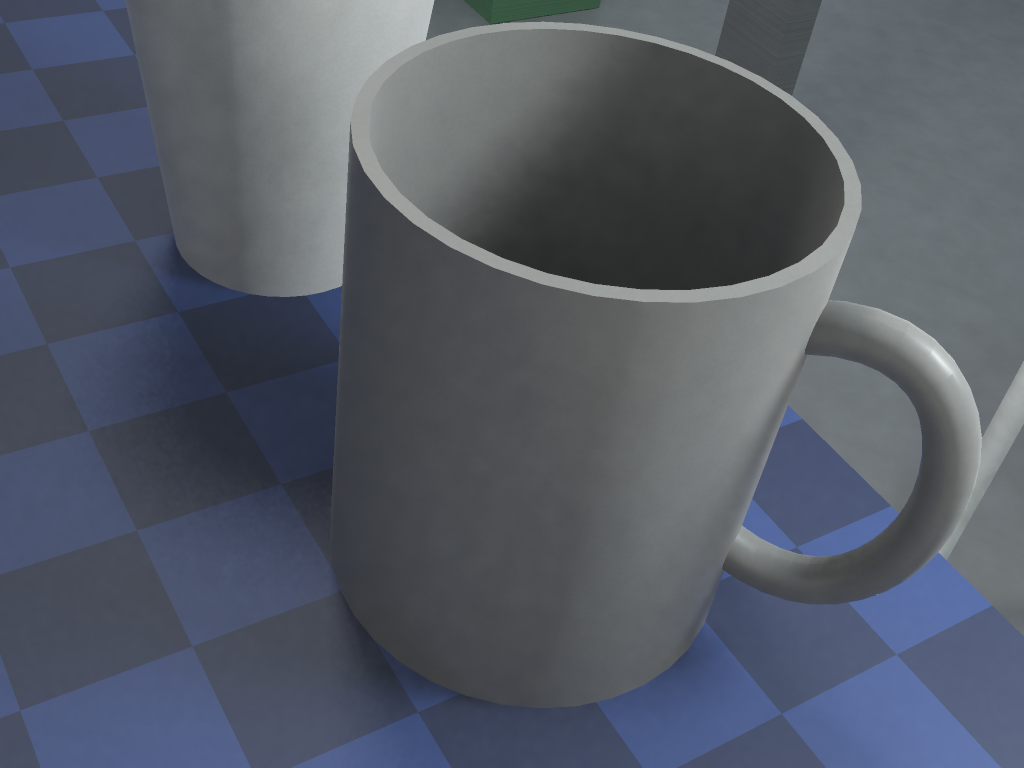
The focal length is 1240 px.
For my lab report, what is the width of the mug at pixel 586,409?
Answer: About 0.112m
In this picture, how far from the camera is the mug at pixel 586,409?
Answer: About 0.199m
